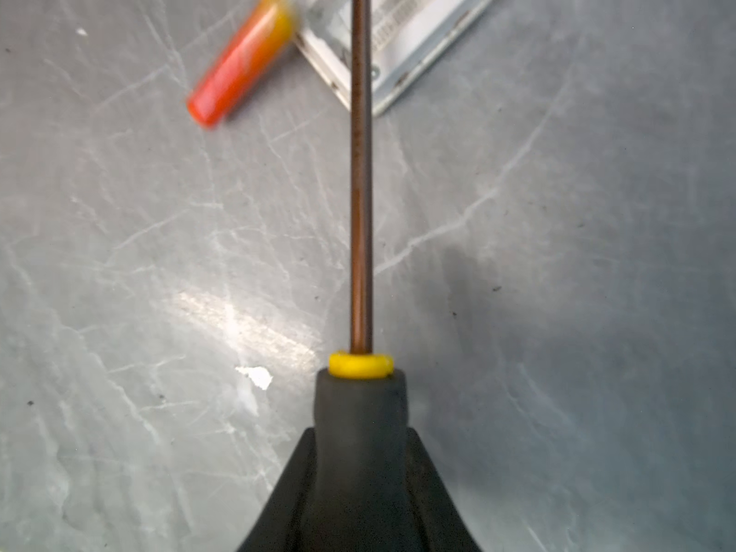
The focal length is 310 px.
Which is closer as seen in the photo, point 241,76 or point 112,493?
point 241,76

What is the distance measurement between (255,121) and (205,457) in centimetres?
11.7

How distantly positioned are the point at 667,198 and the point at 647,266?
0.065 feet

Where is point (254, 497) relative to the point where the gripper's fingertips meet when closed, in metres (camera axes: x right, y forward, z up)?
(-0.039, 0.024, -0.031)

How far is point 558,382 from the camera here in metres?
0.106

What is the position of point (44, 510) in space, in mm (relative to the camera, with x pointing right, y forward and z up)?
(-135, 128, -92)

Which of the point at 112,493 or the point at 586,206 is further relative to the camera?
the point at 112,493

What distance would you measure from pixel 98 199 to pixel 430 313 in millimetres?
125

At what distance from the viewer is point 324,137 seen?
0.101 meters

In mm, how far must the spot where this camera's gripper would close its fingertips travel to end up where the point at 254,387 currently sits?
43

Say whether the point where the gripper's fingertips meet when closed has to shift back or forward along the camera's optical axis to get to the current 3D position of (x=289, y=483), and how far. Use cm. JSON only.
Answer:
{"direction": "back", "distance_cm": 2.4}

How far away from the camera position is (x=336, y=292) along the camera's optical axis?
107mm

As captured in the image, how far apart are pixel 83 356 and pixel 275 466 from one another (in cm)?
8.4

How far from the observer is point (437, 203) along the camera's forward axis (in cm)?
10.1

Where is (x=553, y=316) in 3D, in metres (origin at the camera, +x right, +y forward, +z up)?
(0.060, 0.103, -0.012)

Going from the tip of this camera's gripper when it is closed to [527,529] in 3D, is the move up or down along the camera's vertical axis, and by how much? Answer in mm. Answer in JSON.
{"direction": "down", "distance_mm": 35}

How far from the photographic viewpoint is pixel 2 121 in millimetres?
109

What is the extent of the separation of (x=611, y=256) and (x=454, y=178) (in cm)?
5.4

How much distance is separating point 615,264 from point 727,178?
38mm

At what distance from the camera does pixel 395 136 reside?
0.099 meters

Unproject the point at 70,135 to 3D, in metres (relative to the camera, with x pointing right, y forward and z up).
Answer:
(-0.108, 0.107, 0.047)

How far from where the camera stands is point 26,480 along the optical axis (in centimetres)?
12.6

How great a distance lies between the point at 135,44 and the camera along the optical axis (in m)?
0.102

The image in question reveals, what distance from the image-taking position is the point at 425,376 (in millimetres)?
109
